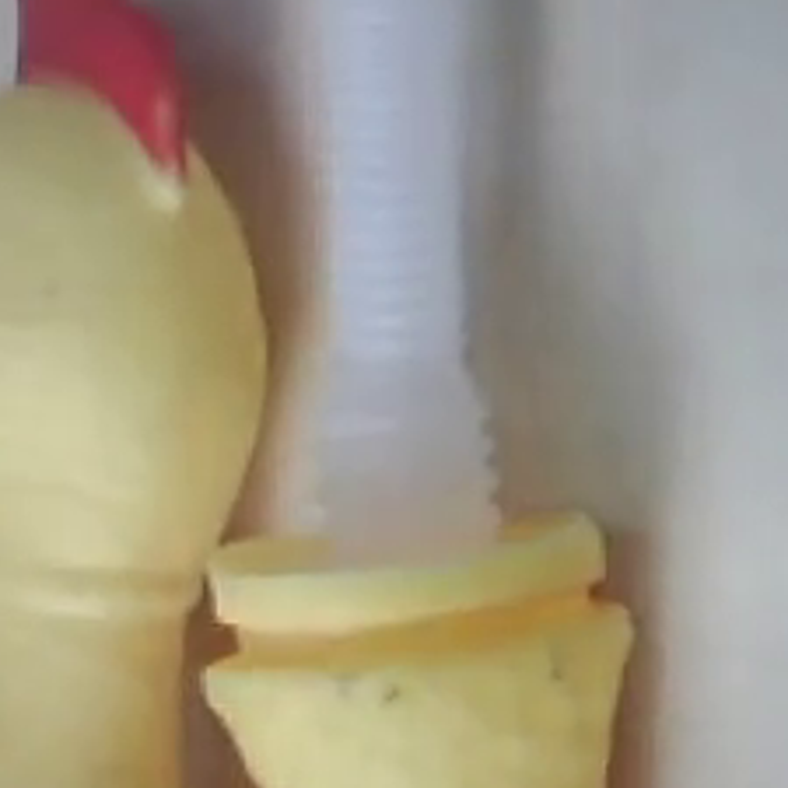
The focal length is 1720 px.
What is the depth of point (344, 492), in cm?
16.5
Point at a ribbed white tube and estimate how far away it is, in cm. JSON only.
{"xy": [404, 464], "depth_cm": 16.4}
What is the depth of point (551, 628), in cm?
16.0
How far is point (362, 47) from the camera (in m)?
0.157
